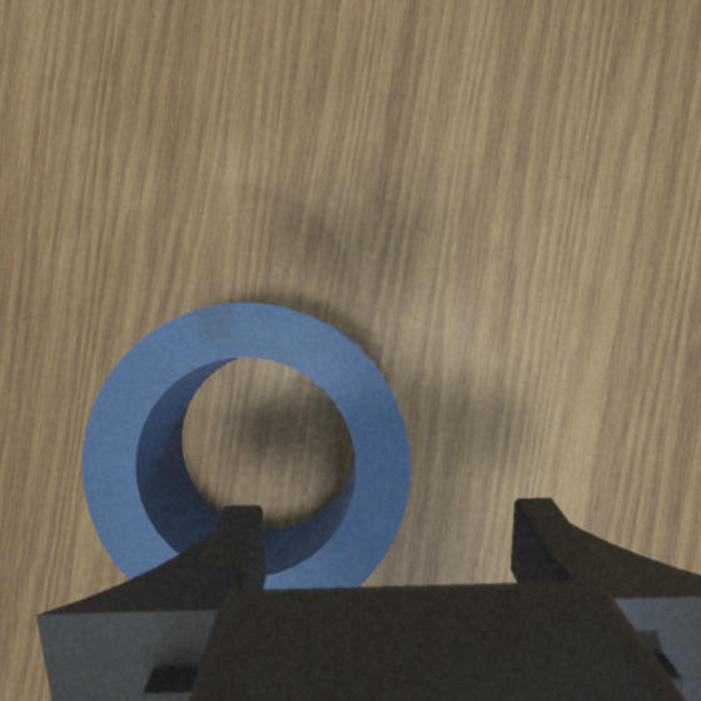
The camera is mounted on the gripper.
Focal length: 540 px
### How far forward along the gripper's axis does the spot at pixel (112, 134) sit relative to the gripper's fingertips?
Roughly 131 mm.

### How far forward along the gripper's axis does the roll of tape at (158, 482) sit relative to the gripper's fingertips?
Roughly 69 mm.

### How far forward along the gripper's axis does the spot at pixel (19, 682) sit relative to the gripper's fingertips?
Roughly 81 mm.

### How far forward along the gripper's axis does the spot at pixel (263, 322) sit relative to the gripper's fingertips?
Roughly 64 mm.

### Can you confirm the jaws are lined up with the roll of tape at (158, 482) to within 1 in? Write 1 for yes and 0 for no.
0

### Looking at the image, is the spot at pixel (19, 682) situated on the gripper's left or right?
Left.

